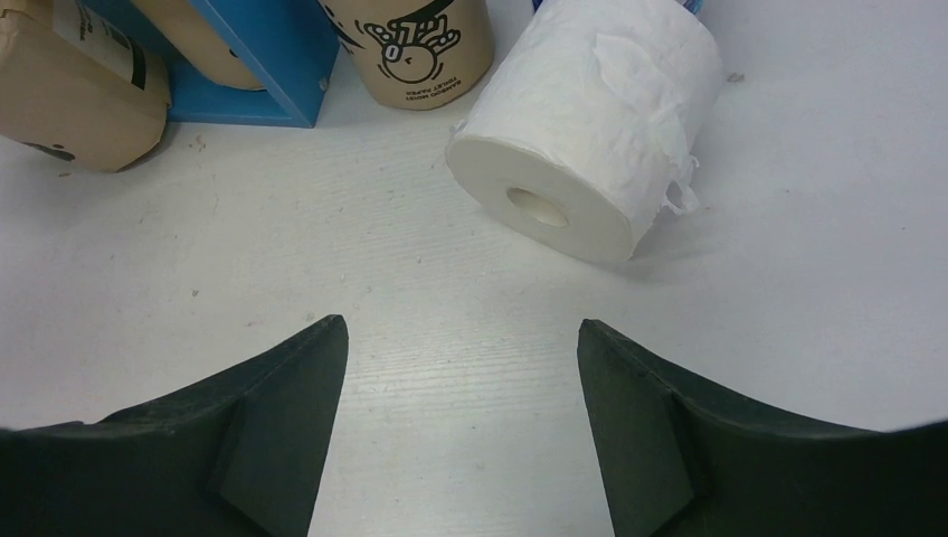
**Question:** If the plain white cylindrical paper-towel roll seen at [574, 139] were pushed toward the right edge of the photo, would it get horizontally farther from the printed tan roll seen at [199, 39]?
**Answer:** yes

**Question:** Is the claim 'the printed tan roll seen at [199, 39] is nearer the camera than the plain white cylindrical paper-towel roll seen at [574, 139]' false?
**Answer:** yes

**Question:** Coming at the printed tan roll seen at [199, 39] from the side nearest the gripper: is that from the left or right in the image?
**Answer:** right

**Question:** In a 180-degree rotated copy of this photo, is the gripper to the left of the plain white cylindrical paper-towel roll seen at [574, 139]?
**Answer:** no

